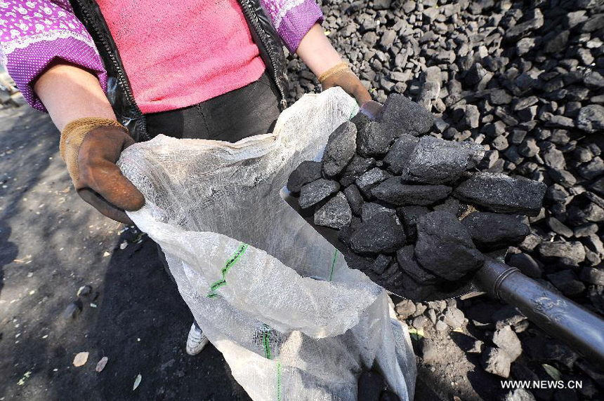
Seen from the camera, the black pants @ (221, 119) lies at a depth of 756 millimeters.
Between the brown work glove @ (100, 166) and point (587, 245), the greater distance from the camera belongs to point (587, 245).
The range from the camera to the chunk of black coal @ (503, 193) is 540 millimeters.
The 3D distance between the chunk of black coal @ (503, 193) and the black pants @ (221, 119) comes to 533 millimeters.
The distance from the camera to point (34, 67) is 533 millimeters.
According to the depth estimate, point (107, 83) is 618 millimeters from the camera.
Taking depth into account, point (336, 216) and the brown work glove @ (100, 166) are 361 millimeters apart.
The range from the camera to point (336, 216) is 621 millimeters.
